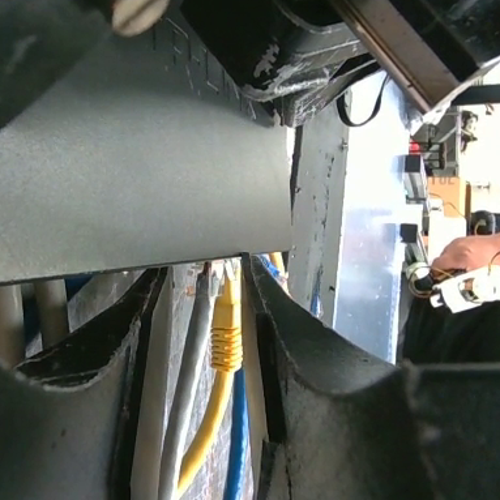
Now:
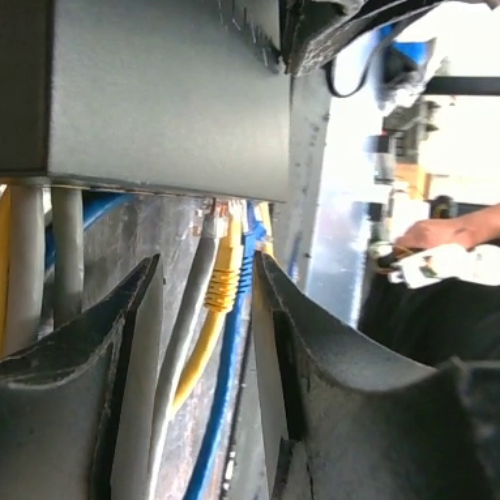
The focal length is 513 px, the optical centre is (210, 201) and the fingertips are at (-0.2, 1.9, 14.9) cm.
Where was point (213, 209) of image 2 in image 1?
[206, 268]
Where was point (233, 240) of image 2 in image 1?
[233, 297]
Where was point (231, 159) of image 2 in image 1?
[213, 223]
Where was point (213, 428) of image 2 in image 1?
[233, 480]
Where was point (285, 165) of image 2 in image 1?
[285, 213]
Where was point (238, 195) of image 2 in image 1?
[226, 256]
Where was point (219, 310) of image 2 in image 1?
[227, 369]
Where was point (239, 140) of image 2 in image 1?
[223, 202]
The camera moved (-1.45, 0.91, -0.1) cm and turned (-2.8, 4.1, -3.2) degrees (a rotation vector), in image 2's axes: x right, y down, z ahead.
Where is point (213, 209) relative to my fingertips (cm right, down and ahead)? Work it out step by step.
In image 1: (206, 268)
Lens distortion: small
Corrected for the turn = (206, 268) rotated by (2.8, -4.1, 3.2) degrees = (166, 241)
Disparity in x = 166 - 213 = -47 px
Pixels from centre = 166 - 210 = -44 px
Depth = (focal length · move right - pixels from centre · move ahead) / disparity = (513 · (-1.45) - (-44) · (-0.1)) / (-47) = (-743.85 - 4.4) / (-47) = -748.25 / (-47) = 15.9 cm
Right of the camera = (x - centre x) · depth / focal length = (213 - 210) · 15.9 / 513 = 0.1 cm
Down from the camera = (y - centre y) · depth / focal length = (209 - 201) · 15.9 / 513 = 0.2 cm
Offset = (right, down, depth) - fingertips = (0.1, 0.2, 15.9) - (-0.2, 1.9, 14.9) = (0.3, -1.7, 1.0) cm
Between the fingers? no
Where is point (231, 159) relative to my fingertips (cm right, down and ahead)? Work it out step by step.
In image 1: (213, 223)
Lens distortion: small
Corrected for the turn = (213, 223) rotated by (2.8, -4.1, 3.2) degrees = (176, 197)
Disparity in x = 176 - 231 = -55 px
Pixels from centre = 176 - 210 = -34 px
Depth = (focal length · move right - pixels from centre · move ahead) / disparity = (513 · (-1.45) - (-34) · (-0.1)) / (-55) = (-743.85 - 3.4) / (-55) = -747.25 / (-55) = 13.6 cm
Right of the camera = (x - centre x) · depth / focal length = (231 - 210) · 13.6 / 513 = 0.6 cm
Down from the camera = (y - centre y) · depth / focal length = (159 - 201) · 13.6 / 513 = -1.1 cm
Offset = (right, down, depth) - fingertips = (0.6, -1.1, 13.6) - (-0.2, 1.9, 14.9) = (0.8, -3.0, -1.3) cm
Between the fingers? no
